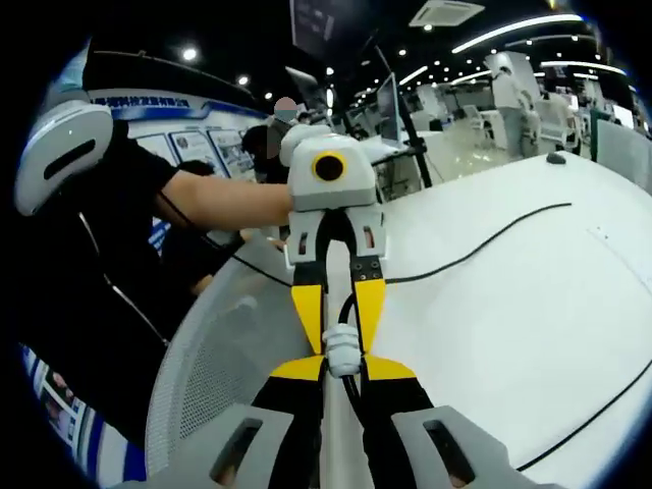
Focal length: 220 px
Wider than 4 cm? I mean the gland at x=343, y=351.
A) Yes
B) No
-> B
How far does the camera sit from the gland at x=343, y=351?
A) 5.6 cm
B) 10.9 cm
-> B
